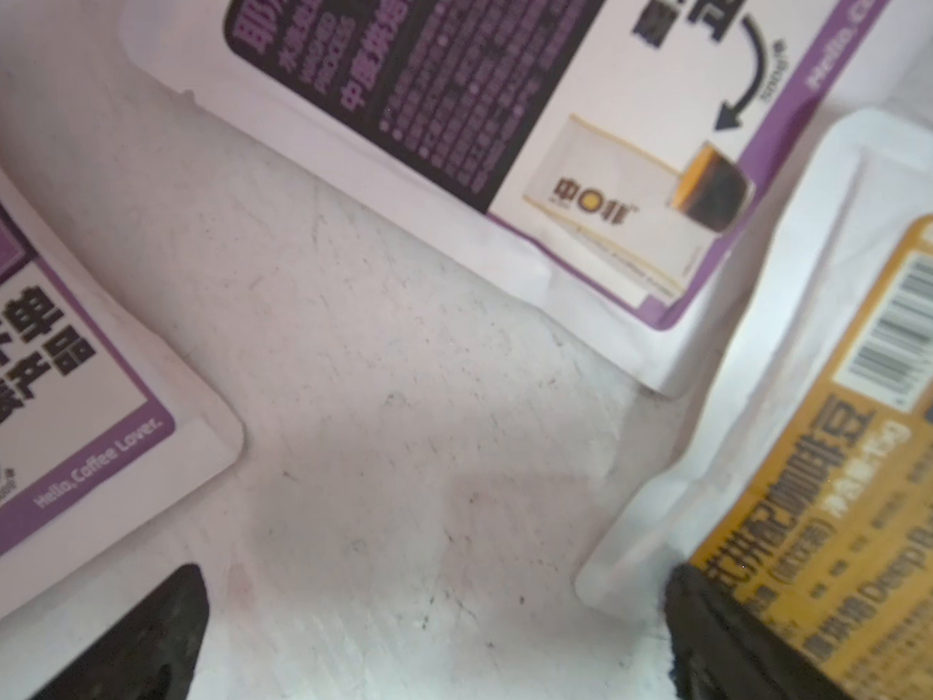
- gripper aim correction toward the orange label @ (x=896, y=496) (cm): 8.0 right / 2.7 up
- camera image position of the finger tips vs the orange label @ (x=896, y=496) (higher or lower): lower
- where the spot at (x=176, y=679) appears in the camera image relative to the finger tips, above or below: below
